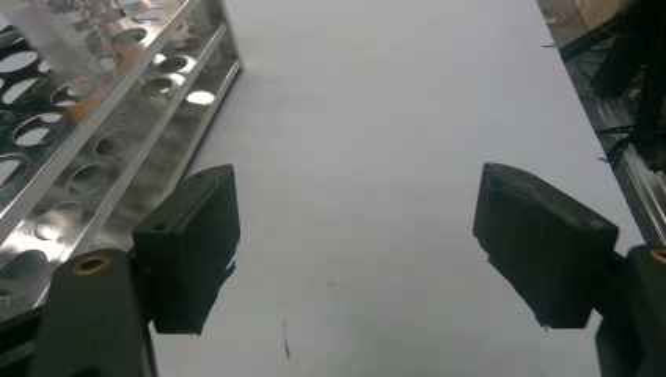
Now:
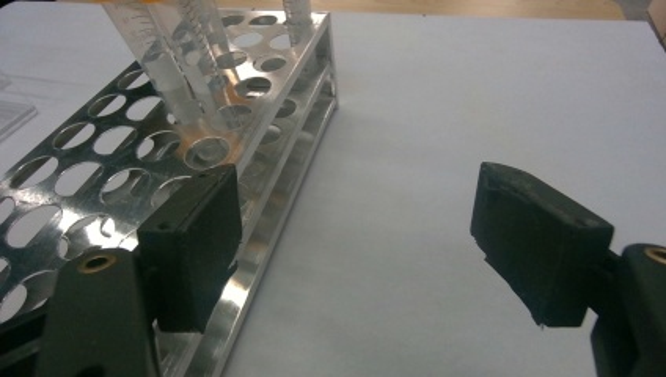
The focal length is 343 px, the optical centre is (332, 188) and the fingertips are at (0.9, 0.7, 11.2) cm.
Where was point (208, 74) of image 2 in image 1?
[85, 29]
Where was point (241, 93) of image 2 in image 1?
[117, 42]
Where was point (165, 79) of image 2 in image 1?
[40, 36]
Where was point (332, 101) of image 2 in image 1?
[235, 62]
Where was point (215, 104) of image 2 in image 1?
[90, 52]
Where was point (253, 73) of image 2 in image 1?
[132, 25]
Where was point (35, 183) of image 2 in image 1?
out of view
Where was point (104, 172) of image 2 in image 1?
out of view
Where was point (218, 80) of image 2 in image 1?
[93, 31]
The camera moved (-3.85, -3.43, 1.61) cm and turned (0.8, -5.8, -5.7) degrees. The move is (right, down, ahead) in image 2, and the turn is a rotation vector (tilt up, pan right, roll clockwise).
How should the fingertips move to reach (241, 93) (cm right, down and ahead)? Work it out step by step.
Same point in image 1: (117, 42)
Lens distortion: small
Without the rotation = (117, 42) rotated by (-0.8, 5.8, 5.7) degrees = (178, 37)
Shift in x = 178 - 241 = -63 px
Pixels from centre = 178 - 332 = -154 px
Depth = (focal length · move right - pixels from centre · move ahead) / shift = (343 · (-3.85) - (-154) · 1.61) / (-63) = (-1320.55 - (-247.94)) / (-63) = -1072.61 / (-63) = 17.0 cm
Right of the camera = (x - centre x) · depth / focal length = (241 - 332) · 17.0 / 343 = -4.5 cm
Down from the camera = (y - centre y) · depth / focal length = (93 - 188) · 17.0 / 343 = -4.7 cm
Offset = (right, down, depth) - fingertips = (-4.5, -4.7, 17.0) - (0.9, 0.7, 11.2) = (-5.4, -5.4, 5.8) cm
Is that point where the fingertips would close? no
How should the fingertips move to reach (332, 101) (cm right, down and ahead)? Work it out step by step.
Same point in image 1: (235, 62)
Lens distortion: small
Without the rotation = (235, 62) rotated by (-0.8, 5.8, 5.7) degrees = (284, 63)
Shift in x = 284 - 332 = -48 px
Pixels from centre = 284 - 332 = -48 px
Depth = (focal length · move right - pixels from centre · move ahead) / shift = (343 · (-3.85) - (-48) · 1.61) / (-48) = (-1320.55 - (-77.28)) / (-48) = -1243.27 / (-48) = 25.9 cm
Right of the camera = (x - centre x) · depth / focal length = (332 - 332) · 25.9 / 343 = 0.0 cm
Down from the camera = (y - centre y) · depth / focal length = (101 - 188) · 25.9 / 343 = -6.6 cm
Offset = (right, down, depth) - fingertips = (0.0, -6.6, 25.9) - (0.9, 0.7, 11.2) = (-0.9, -7.3, 14.7) cm
Is that point where the fingertips would close? no
